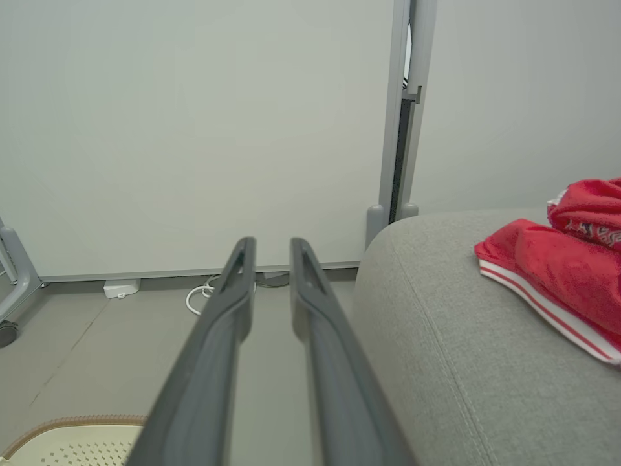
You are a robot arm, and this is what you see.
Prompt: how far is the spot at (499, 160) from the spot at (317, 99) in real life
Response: roughly 16.9 inches

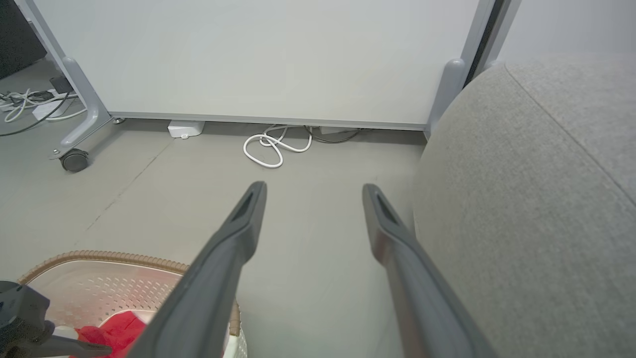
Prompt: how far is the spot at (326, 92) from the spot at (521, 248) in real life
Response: roughly 20.4 inches

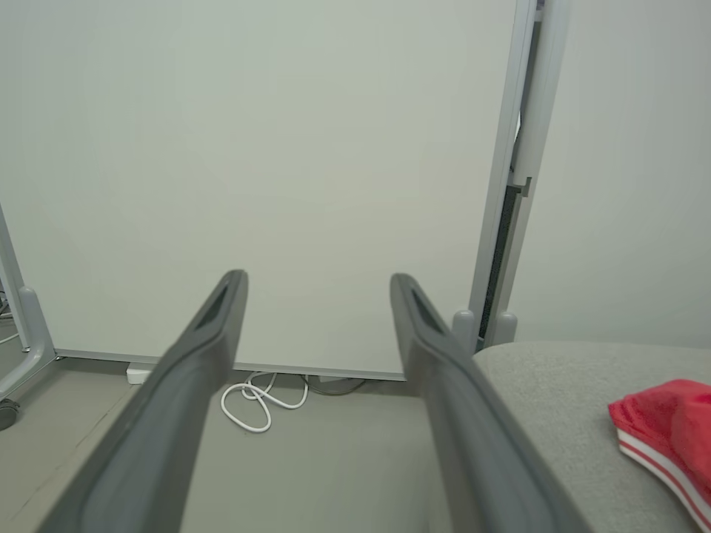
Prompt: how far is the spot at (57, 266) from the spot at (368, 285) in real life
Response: roughly 26.2 inches

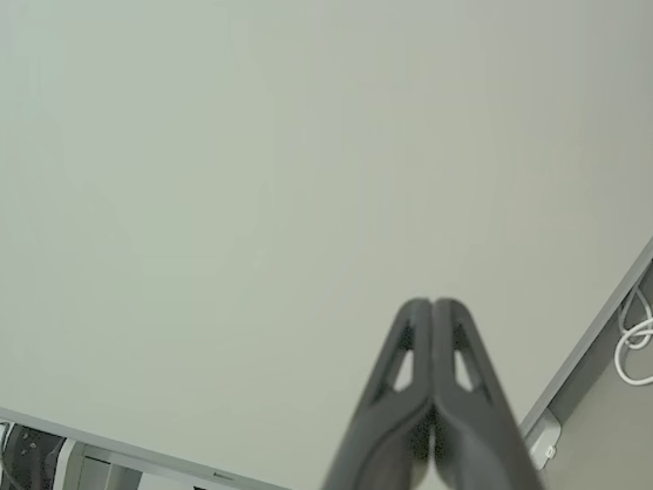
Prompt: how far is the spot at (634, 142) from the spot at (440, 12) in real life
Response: roughly 11.4 inches

